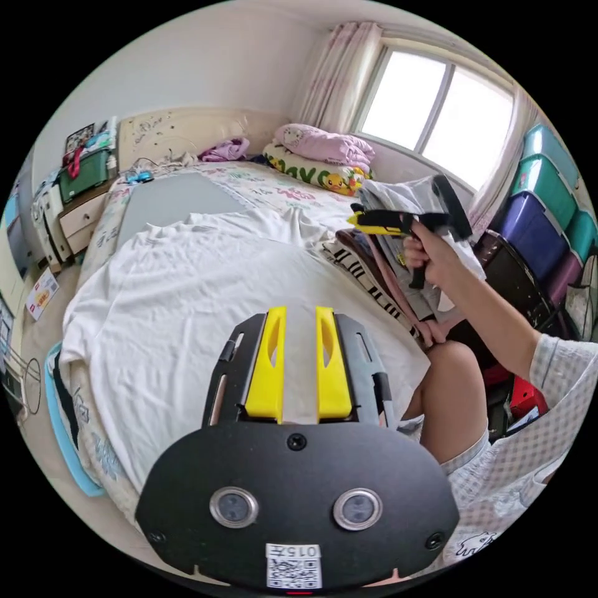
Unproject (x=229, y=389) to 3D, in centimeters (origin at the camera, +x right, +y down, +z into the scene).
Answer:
(-3.1, 3.7, 6.6)

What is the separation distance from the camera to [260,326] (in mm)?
100

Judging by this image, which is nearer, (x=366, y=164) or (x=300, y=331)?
(x=300, y=331)

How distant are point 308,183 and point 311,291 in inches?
46.54

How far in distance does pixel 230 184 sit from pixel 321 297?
0.88 metres

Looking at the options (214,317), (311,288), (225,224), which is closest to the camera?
(214,317)

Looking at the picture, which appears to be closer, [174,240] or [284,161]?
[174,240]

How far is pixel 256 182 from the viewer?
0.86 m

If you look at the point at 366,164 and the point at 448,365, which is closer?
the point at 448,365

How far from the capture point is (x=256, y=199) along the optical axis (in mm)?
659

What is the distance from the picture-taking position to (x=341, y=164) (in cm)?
97.8

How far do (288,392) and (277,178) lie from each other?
1.30m

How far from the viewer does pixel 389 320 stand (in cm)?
34.9

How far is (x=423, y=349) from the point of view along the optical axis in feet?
1.15

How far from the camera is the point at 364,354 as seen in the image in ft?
0.28

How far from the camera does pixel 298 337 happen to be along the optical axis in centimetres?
27.4

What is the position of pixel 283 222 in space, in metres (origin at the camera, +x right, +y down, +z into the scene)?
(-0.061, -0.276, 0.556)

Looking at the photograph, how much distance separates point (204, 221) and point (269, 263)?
28.3cm

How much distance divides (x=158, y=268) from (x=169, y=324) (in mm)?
149

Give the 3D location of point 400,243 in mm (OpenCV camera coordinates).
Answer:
(229, -140, 353)

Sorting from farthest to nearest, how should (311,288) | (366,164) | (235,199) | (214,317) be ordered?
(366,164) > (235,199) > (311,288) > (214,317)

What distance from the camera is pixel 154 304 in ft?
0.78

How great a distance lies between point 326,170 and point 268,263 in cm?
110.3
